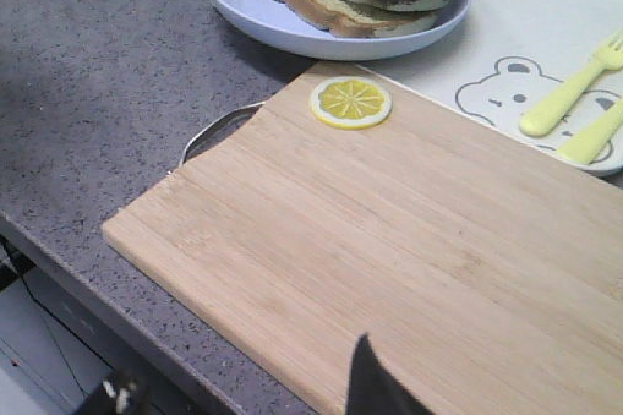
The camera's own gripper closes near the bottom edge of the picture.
How far away is the wooden cutting board near [422, 233] from the hand's fingertips? Tell me briefly.
Roughly 275 millimetres.

The distance from the gripper fingertips to the lemon slice near [346, 102] is what? Tell me briefly.
About 358 millimetres straight-line.

